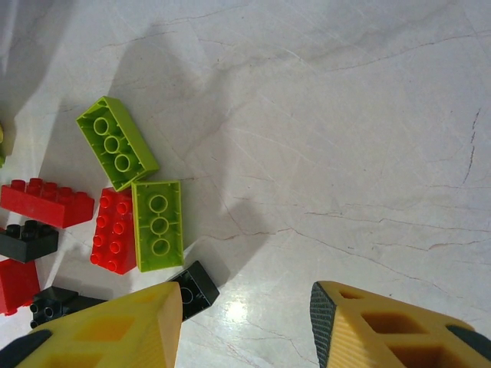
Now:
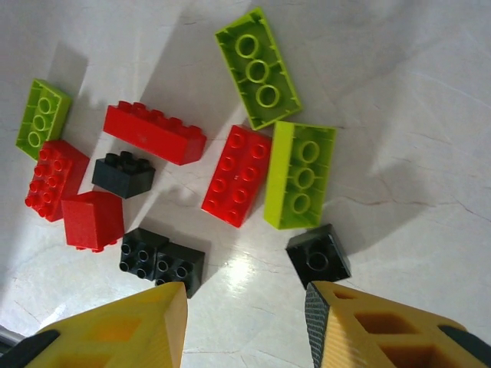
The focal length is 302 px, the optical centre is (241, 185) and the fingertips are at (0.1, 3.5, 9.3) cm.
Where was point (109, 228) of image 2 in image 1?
[20, 291]
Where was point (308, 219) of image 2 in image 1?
[172, 260]
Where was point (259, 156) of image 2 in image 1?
[124, 212]
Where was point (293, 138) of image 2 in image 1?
[137, 195]
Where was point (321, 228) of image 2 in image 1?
[192, 266]
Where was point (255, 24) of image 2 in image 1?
[105, 108]
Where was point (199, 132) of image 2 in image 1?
[86, 196]
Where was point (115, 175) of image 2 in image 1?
[12, 243]
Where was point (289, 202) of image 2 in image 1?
[149, 248]
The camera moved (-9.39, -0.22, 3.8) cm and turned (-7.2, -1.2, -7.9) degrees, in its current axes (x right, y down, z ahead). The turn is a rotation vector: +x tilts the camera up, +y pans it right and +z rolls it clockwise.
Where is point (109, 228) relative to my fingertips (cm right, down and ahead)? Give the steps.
Match in image 1: (20, 291)
Lens distortion: small
With the camera's turn undone = (20, 291) rotated by (7.2, 1.2, 7.9) degrees = (26, 220)
Parallax in x = 26 − 109 = -83 px
Pixels from centre = 26 − 241 = -215 px
Depth = (focal length × move right − pixels from centre × move ahead) ÷ parallax = (302 × (-9.39) − (-215) × 3.8) ÷ (-83) = (-2835.78 − (-817)) ÷ (-83) = -2018.78 ÷ (-83) = 24.3 cm
Right of the camera = (x − centre x) × depth ÷ focal length = (109 − 241) × 24.3 ÷ 302 = -10.6 cm
Down from the camera = (y − centre y) × depth ÷ focal length = (228 − 185) × 24.3 ÷ 302 = 3.5 cm
Offset = (right, down, depth) − fingertips = (-10.6, 3.5, 24.3) − (0.1, 3.5, 9.3) = (-10.7, 0.0, 15.0) cm
Between the fingers? no
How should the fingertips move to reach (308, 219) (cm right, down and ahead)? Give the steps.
Match in image 1: (172, 260)
Lens distortion: small
With the camera's turn undone = (172, 260) rotated by (7.2, 1.2, 7.9) degrees = (173, 211)
Parallax in x = 173 − 308 = -135 px
Pixels from centre = 173 − 241 = -68 px
Depth = (focal length × move right − pixels from centre × move ahead) ÷ parallax = (302 × (-9.39) − (-68) × 3.8) ÷ (-135) = (-2835.78 − (-258.4)) ÷ (-135) = -2577.38 ÷ (-135) = 19.1 cm
Right of the camera = (x − centre x) × depth ÷ focal length = (308 − 241) × 19.1 ÷ 302 = 4.2 cm
Down from the camera = (y − centre y) × depth ÷ focal length = (219 − 185) × 19.1 ÷ 302 = 2.2 cm
Offset = (right, down, depth) − fingertips = (4.2, 2.2, 19.1) − (0.1, 3.5, 9.3) = (4.1, -1.3, 9.8) cm
Between the fingers? no
